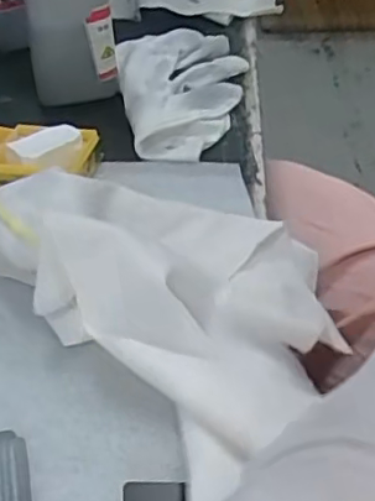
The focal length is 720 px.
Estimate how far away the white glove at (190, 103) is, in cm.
47.8
